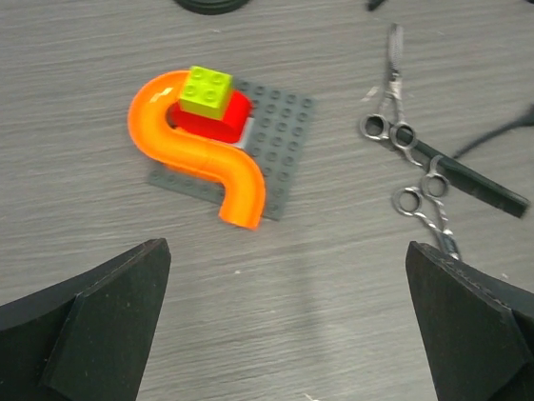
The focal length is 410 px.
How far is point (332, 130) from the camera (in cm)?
40.5
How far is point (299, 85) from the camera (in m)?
0.420
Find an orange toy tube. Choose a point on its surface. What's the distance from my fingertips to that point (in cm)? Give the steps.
Where the fingertips would meet: pixel (285, 248), depth ≈ 14.9 cm
Orange toy tube: pixel (194, 155), depth ≈ 36.1 cm
Forward = object depth - fingertip depth = 36.1 - 14.9 = 21.2 cm
Right of the fingertips ≈ -8.4 cm
Down from the fingertips ≈ -5.5 cm
Distance = sqrt(forward^2 + right^2 + down^2) = sqrt(21.2^2 + (-8.4)^2 + (-5.5)^2) = 23.5 cm
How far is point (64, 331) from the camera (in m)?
0.081
